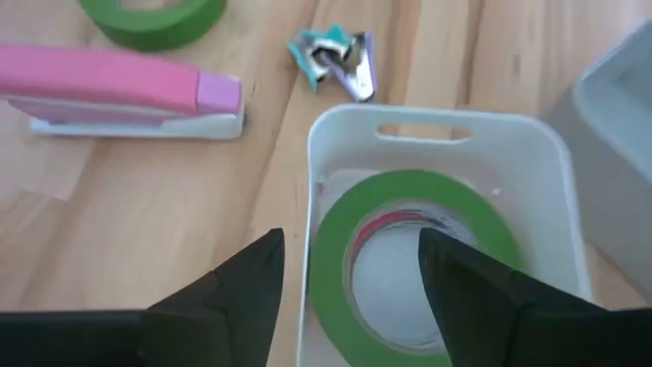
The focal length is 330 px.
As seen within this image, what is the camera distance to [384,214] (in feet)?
0.645

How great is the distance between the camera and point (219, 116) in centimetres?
22.9

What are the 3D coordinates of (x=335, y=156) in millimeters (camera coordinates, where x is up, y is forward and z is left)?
(19, 222, -8)

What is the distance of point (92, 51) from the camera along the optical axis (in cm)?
20.5

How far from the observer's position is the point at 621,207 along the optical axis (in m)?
0.184

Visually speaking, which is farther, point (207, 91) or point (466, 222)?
point (207, 91)

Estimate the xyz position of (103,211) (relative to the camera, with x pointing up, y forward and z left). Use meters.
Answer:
(-0.019, 0.242, 0.163)

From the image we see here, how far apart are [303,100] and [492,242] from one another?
0.574 ft

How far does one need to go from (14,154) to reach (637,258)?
44.1 centimetres

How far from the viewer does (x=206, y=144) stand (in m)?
0.260

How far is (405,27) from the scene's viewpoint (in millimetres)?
297

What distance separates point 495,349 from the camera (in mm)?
67

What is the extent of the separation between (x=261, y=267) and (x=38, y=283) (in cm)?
24.2

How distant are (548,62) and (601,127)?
14.3 centimetres

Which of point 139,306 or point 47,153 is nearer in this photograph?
point 139,306

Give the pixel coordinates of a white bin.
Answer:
(438, 133)

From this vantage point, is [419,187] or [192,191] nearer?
[419,187]

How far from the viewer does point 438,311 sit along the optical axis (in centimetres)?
9.1

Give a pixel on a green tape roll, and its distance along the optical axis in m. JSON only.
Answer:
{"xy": [408, 259], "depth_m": 0.230}
